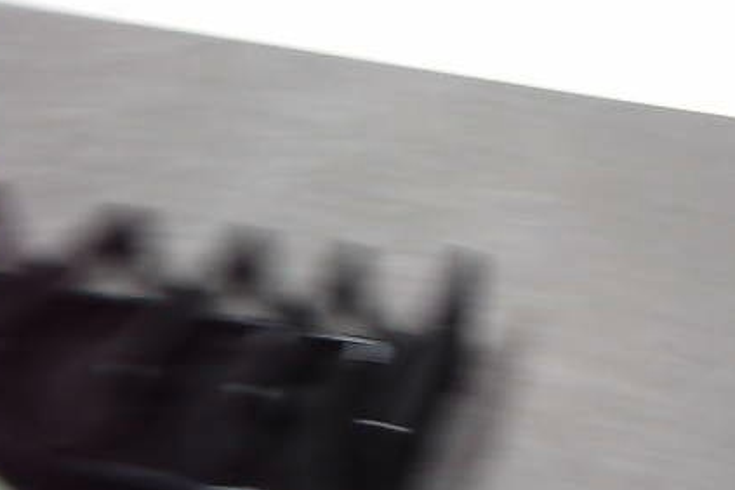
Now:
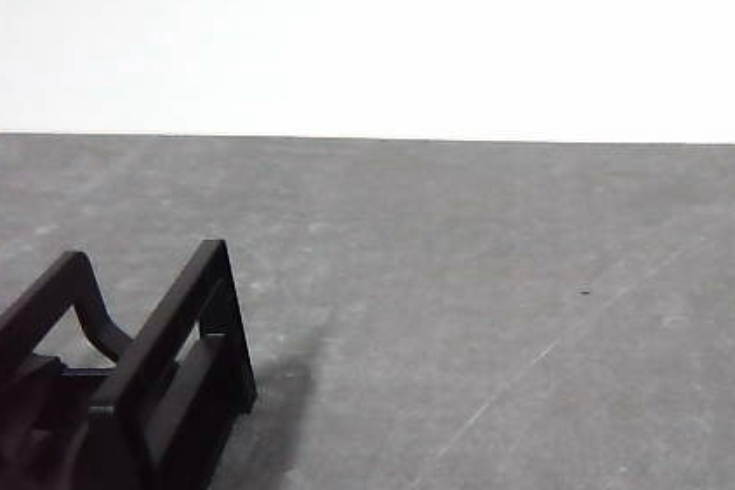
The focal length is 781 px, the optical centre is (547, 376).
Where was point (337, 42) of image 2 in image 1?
[587, 0]
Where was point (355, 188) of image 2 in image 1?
[578, 156]
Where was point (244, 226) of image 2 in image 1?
[477, 187]
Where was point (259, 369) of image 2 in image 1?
[478, 347]
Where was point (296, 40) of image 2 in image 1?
out of view
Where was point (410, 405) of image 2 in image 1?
[604, 413]
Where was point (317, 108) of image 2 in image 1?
[554, 61]
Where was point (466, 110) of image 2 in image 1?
[698, 82]
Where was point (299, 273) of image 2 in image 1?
[520, 248]
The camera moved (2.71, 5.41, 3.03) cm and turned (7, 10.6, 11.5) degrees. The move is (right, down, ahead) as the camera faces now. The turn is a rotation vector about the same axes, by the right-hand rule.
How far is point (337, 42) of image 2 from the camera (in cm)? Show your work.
Match in image 1: (587, 0)
Lens distortion: small
Corrected for the turn = (587, 0) rotated by (-7, -10.6, -11.5) degrees = (380, 120)
Shift in y = 120 - 42 = 78 px
Pixels from centre = 120 - 376 = -256 px
Depth = (focal length · move down - pixels from centre · move ahead) / shift = (781 · 5.41 - (-256) · 3.03) / 78 = (4225.21 - (-775.68)) / 78 = 5000.89 / 78 = 64.1 cm
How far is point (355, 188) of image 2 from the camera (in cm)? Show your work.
Match in image 1: (578, 156)
Lens distortion: small
Corrected for the turn = (578, 156) rotated by (-7, -10.6, -11.5) degrees = (400, 266)
Shift in y = 266 - 188 = 78 px
Pixels from centre = 266 - 376 = -110 px
Depth = (focal length · move down - pixels from centre · move ahead) / shift = (781 · 5.41 - (-110) · 3.03) / 78 = (4225.21 - (-333.3)) / 78 = 4558.51 / 78 = 58.4 cm
